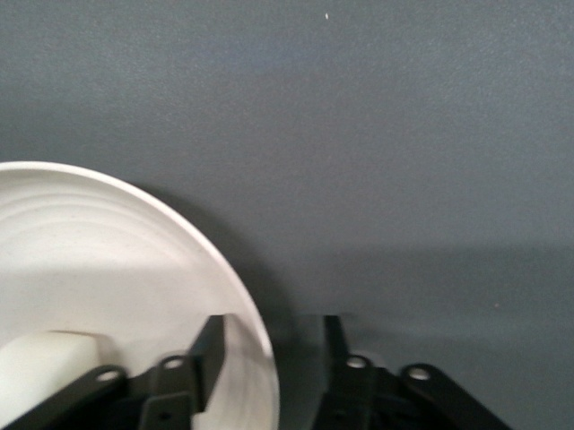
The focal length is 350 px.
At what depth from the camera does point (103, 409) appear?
0.329 ft

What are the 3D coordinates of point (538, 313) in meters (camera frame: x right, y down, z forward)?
(0.117, 0.045, 0.161)

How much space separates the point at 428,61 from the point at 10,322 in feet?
0.752

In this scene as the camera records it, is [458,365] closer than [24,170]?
No

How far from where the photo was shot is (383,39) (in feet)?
0.494

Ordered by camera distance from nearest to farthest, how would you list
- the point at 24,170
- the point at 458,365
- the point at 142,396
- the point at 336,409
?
1. the point at 336,409
2. the point at 142,396
3. the point at 24,170
4. the point at 458,365

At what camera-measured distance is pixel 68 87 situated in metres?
0.160

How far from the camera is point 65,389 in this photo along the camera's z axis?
103 millimetres

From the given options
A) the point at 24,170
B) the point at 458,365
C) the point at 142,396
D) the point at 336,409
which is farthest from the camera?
the point at 458,365

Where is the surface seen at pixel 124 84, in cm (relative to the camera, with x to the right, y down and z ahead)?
(-7.6, -6.1, 15.9)

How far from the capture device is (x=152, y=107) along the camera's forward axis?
0.159 metres

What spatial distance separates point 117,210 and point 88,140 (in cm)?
3.9

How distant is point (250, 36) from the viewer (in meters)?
0.153

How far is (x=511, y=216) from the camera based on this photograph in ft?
0.513

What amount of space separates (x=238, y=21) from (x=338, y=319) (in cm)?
13.9

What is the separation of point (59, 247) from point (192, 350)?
8.7 cm

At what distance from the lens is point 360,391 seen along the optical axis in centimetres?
9.6

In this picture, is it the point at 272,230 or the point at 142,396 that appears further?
the point at 272,230

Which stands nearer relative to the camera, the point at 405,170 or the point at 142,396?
the point at 142,396

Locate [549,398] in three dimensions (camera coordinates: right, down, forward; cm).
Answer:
(12.5, 8.7, 16.5)

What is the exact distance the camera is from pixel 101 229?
0.158 metres

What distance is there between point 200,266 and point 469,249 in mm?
123

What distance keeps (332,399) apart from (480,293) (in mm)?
106
